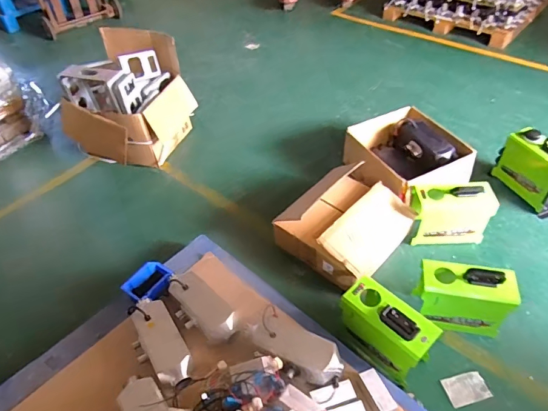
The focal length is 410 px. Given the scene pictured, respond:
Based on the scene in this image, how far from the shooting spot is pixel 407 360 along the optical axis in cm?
128.7

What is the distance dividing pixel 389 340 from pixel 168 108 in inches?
63.58

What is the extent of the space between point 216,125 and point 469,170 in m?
1.34

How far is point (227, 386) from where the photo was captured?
1221mm

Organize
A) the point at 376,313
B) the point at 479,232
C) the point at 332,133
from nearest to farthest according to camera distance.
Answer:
the point at 376,313 → the point at 479,232 → the point at 332,133

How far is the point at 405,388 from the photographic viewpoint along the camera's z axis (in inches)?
53.45

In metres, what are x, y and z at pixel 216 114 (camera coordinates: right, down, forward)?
(-0.329, -0.518, 2.333)

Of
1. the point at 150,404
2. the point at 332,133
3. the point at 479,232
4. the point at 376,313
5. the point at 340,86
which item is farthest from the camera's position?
the point at 340,86

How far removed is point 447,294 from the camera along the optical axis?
4.677ft

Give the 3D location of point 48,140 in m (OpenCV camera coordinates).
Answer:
(-1.416, -0.409, 2.578)

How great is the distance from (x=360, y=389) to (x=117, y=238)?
3.960 ft

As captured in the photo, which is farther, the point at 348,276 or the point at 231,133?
the point at 231,133

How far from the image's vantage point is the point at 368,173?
1899 mm

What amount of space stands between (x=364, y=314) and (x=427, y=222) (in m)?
0.63

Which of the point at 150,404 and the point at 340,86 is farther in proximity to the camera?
the point at 340,86

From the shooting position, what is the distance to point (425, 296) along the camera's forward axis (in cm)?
144.8

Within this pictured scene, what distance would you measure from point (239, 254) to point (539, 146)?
4.681 ft

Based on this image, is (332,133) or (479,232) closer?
(479,232)

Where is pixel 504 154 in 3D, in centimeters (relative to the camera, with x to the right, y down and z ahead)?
(110.6, -24.3, 197.7)

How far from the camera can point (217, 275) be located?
1.47 metres

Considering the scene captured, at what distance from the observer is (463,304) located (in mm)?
1433

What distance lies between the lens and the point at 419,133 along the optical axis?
6.397 feet

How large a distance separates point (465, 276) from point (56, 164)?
7.772 ft
